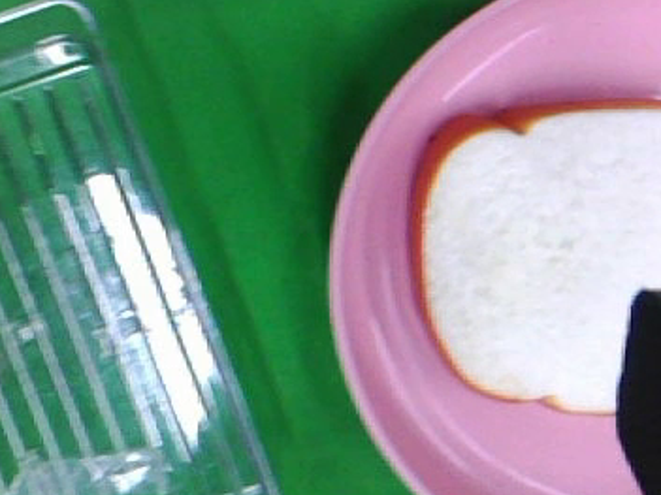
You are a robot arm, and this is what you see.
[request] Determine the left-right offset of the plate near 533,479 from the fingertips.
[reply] right by 8.9 centimetres
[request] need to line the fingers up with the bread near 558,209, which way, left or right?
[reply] right
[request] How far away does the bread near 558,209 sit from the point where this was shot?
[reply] 30.5 centimetres
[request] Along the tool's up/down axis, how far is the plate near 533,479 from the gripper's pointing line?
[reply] down by 15.8 centimetres
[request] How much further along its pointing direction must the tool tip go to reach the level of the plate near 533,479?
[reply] 15.3 centimetres
